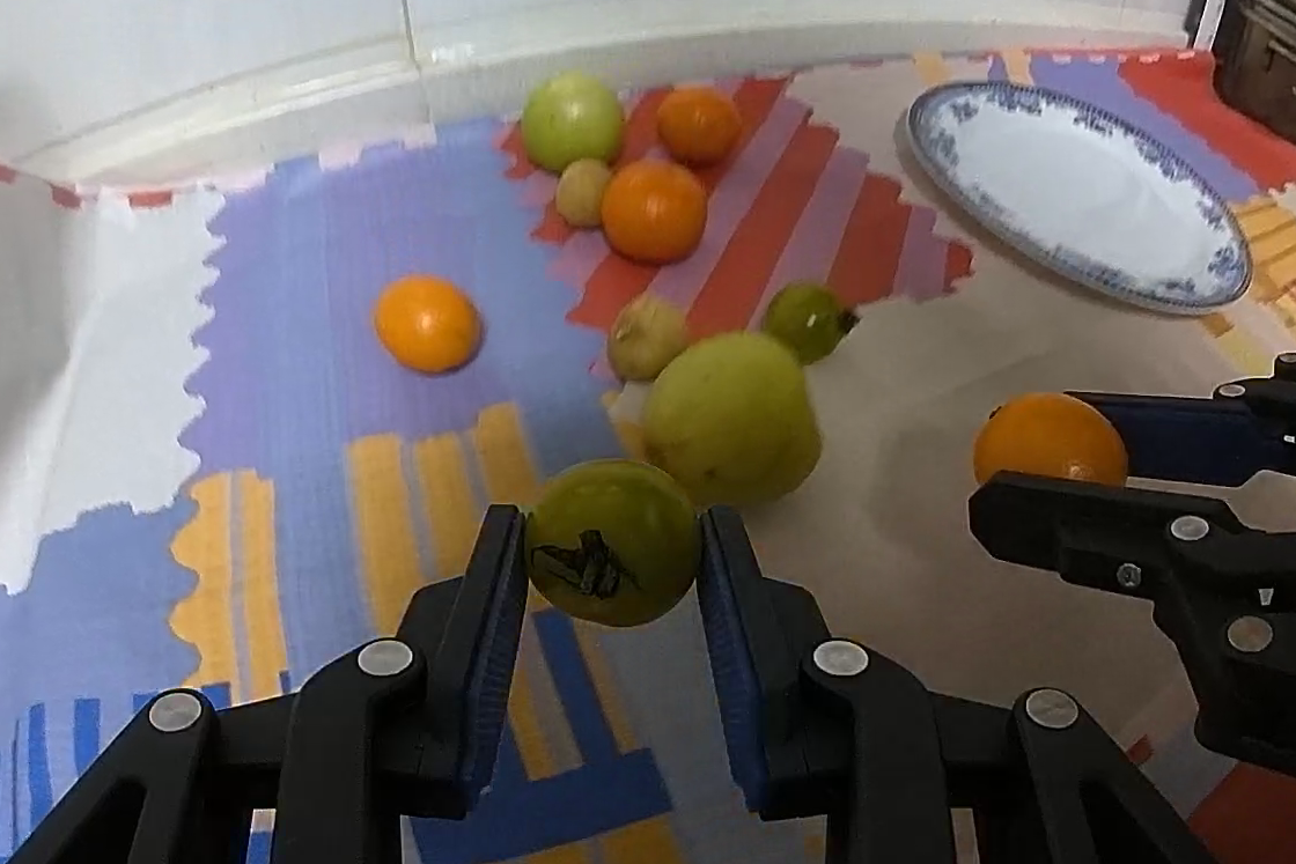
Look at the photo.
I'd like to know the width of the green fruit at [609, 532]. Side to side, the width of the green fruit at [609, 532] is about 1 inch.
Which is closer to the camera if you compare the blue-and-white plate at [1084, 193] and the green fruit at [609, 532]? Of the blue-and-white plate at [1084, 193] and the green fruit at [609, 532], the one in front from the camera's view is the green fruit.
